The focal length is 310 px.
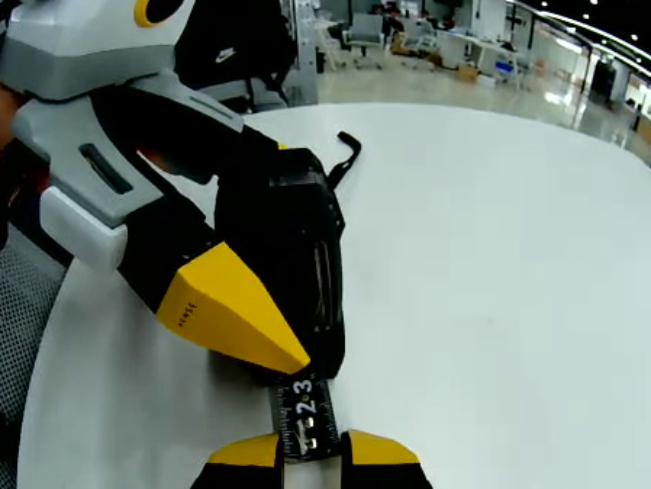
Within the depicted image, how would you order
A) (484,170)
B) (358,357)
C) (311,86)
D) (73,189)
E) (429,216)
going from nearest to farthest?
1. (73,189)
2. (358,357)
3. (429,216)
4. (484,170)
5. (311,86)

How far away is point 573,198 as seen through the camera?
253 millimetres

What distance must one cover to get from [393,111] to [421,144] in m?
0.110

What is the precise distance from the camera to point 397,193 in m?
0.240

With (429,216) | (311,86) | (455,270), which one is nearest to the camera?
(455,270)

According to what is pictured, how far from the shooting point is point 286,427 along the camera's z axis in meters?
0.100

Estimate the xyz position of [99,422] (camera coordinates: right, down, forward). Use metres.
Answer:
(-0.124, 0.093, 0.112)

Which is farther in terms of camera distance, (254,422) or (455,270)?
(455,270)

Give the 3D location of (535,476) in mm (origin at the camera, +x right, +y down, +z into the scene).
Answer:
(106, 108, 90)

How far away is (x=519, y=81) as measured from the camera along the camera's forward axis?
11.069 feet

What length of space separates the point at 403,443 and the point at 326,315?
0.227ft

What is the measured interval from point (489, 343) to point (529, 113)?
3.769 m

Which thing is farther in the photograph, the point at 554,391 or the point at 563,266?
the point at 563,266

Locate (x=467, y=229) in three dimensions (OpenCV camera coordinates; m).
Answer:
(0.104, -0.013, 0.209)

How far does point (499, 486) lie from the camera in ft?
0.299

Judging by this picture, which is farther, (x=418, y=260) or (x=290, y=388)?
(x=418, y=260)

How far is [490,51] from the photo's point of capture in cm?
314.5

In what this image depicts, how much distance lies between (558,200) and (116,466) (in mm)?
406

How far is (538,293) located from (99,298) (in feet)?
1.012

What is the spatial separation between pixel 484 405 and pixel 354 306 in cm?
8.9

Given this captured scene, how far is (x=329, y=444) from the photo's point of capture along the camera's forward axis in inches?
3.89

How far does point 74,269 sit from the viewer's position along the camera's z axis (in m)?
0.202

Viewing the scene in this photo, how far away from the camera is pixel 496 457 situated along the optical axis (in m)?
0.102
